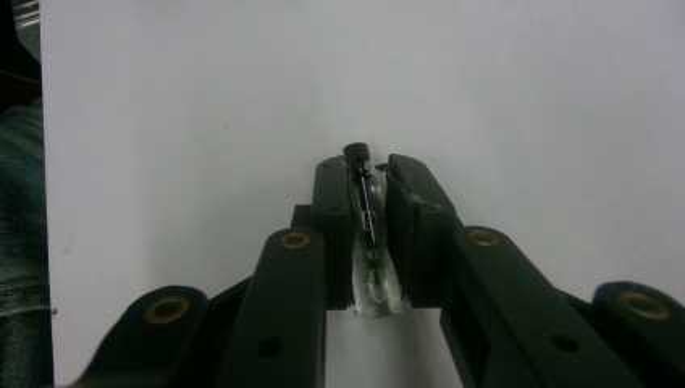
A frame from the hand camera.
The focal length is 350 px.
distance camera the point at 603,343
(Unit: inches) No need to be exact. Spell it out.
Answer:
two inches
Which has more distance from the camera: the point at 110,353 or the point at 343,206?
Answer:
the point at 343,206
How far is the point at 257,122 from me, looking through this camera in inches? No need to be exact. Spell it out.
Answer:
five inches
